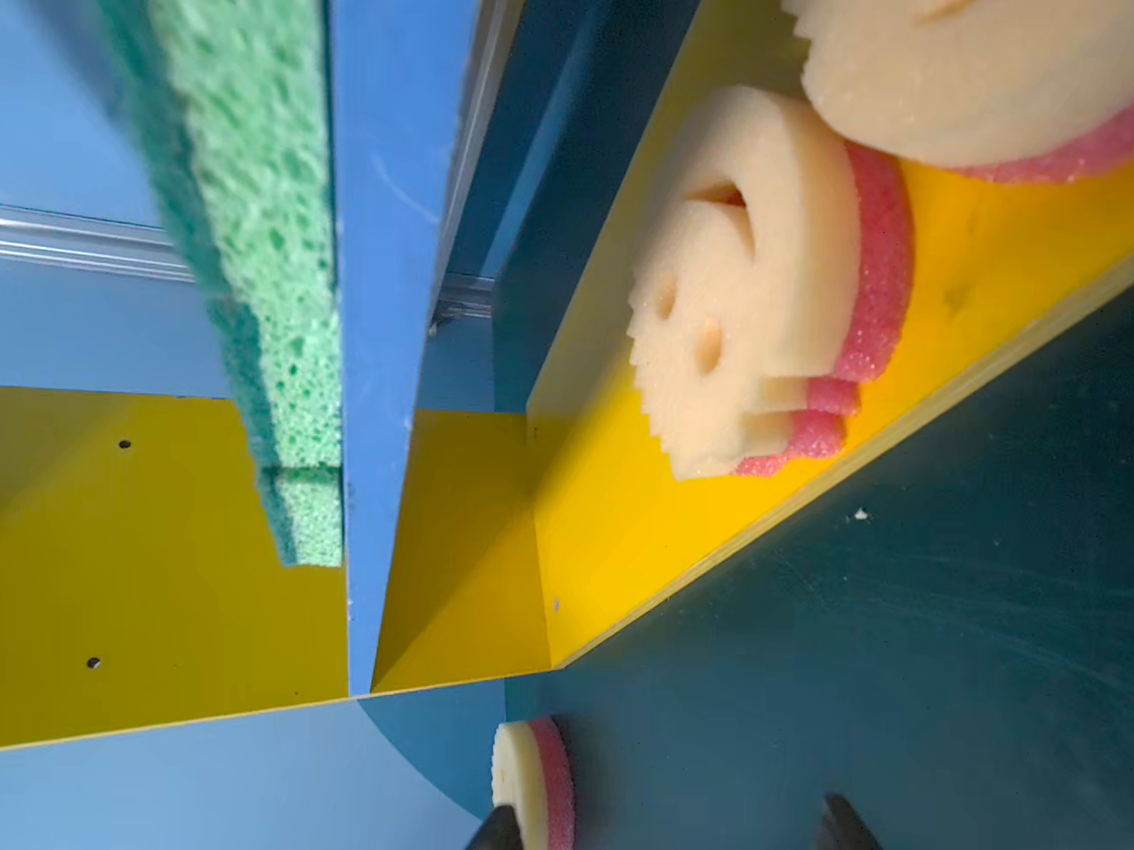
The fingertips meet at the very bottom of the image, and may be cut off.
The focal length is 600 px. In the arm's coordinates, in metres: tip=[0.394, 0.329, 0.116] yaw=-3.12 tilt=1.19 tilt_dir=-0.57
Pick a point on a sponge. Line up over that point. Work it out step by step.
Sponge: at (221, 64)
Where the gripper would land: (1046, 732)
Offset right in the image ≈ 0.015 m, after correcting for the viewing angle (in raw pixels, the point is left of the landing spot)
Offset up in the image ≈ 0.090 m
Image right, in the arm's axes = (cos(yaw), sin(yaw)) = (cos(-3.12), sin(-3.12)) = (-1.000, -0.022)
Image up, in the arm's axes = (-sin(yaw), cos(yaw)) = (0.022, -1.000)
Move = offset right × image right + offset up × image up = 0.015 × (-1.000, -0.022) + 0.090 × (0.022, -1.000) = (-0.013, -0.090) m
Target = tip + move = (0.394, 0.329) + (-0.013, -0.090) = (0.381, 0.239) m
Distance to move = √((-0.013)² + (-0.090)²) = 0.091 m
Lined up already (within 0.02 m)? 0.091 ≥ 0.02, so no
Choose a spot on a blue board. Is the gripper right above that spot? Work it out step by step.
Blue board: at (381, 235)
Where the gripper would land: (1046, 732)
Offset right in the image ≈ 0.006 m, after correcting for the viewing angle (in raw pixels, the point is left of the landing spot)
Offset up in the image ≈ 0.079 m
Image right, in the arm's axes = (cos(yaw), sin(yaw)) = (cos(-3.12), sin(-3.12)) = (-1.000, -0.022)
Image up, in the arm's axes = (-sin(yaw), cos(yaw)) = (0.022, -1.000)
Move = offset right × image right + offset up × image up = 0.006 × (-1.000, -0.022) + 0.079 × (0.022, -1.000) = (-0.004, -0.079) m
Target = tip + move = (0.394, 0.329) + (-0.004, -0.079) = (0.390, 0.250) m
Distance to move = √((-0.004)² + (-0.079)²) = 0.079 m
Lined up (within 0.02 m)? 0.079 ≥ 0.02, so no
